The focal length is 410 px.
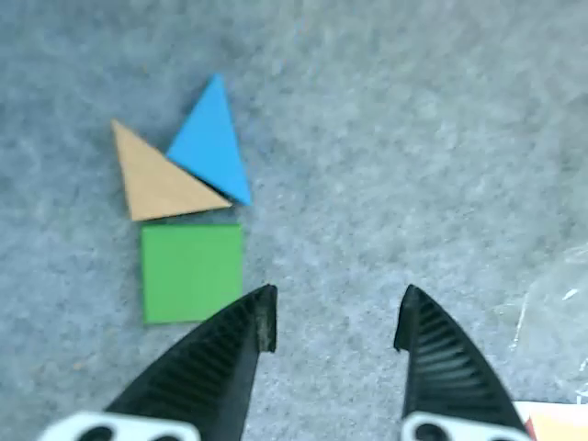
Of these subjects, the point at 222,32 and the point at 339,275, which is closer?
the point at 222,32

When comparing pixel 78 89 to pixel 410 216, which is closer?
pixel 78 89

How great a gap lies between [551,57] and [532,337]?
12.8 cm

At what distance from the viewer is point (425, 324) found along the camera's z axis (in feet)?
0.340

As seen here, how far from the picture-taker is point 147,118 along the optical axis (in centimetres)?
14.8

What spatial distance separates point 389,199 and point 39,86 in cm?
13.3

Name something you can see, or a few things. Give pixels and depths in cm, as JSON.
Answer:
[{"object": "green square", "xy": [192, 271], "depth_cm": 15.0}, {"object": "tan triangle", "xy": [155, 185], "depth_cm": 14.3}, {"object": "blue triangle", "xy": [209, 142], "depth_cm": 14.4}]

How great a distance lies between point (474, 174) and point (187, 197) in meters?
0.119

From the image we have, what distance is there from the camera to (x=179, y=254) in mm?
148

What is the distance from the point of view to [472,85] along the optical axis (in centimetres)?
17.2

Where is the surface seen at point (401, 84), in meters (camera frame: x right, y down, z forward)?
(0.039, -0.055, 0.165)

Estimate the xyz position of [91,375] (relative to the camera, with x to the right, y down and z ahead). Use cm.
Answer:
(-8.0, 5.8, 15.6)

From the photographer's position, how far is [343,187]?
6.57 inches

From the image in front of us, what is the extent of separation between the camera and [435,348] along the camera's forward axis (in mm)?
96

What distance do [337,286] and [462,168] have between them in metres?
0.073

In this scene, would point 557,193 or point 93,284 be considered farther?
point 557,193

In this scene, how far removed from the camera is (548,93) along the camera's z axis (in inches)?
7.11

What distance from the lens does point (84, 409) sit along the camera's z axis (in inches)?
6.21
